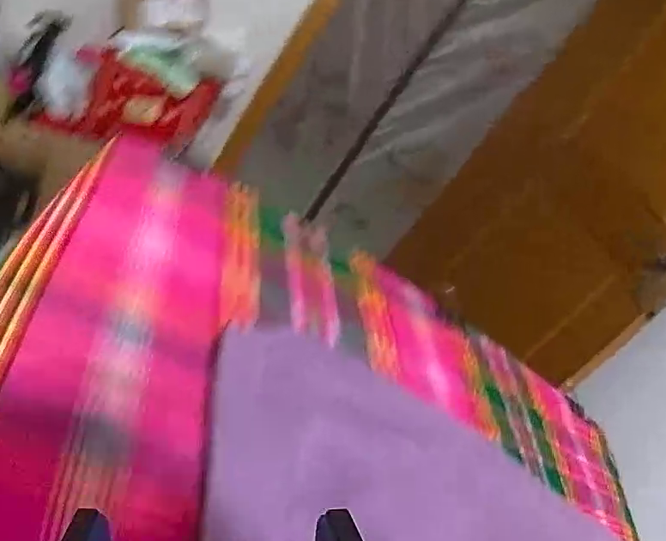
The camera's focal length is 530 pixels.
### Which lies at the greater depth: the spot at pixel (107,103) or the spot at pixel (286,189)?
the spot at pixel (286,189)

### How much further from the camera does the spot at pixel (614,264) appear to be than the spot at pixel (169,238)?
30 in

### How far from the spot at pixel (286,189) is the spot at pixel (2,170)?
41 in

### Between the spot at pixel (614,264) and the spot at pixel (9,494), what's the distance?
51 in

